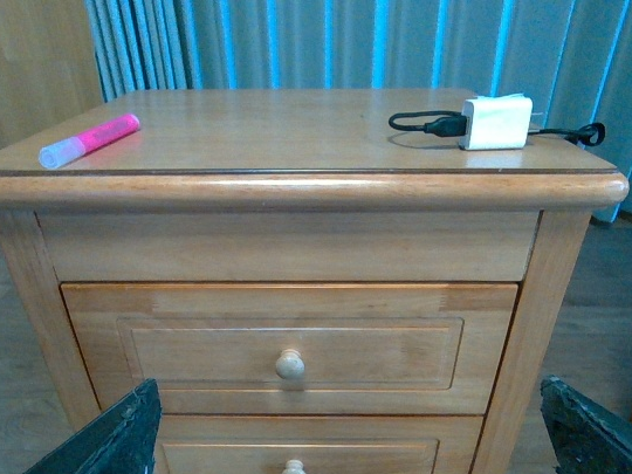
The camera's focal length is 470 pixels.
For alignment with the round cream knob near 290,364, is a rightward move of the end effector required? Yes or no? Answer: no
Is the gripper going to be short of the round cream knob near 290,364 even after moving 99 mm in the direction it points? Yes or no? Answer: yes
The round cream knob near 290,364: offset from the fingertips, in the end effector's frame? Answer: left 21 mm, then down 187 mm, then forward 235 mm
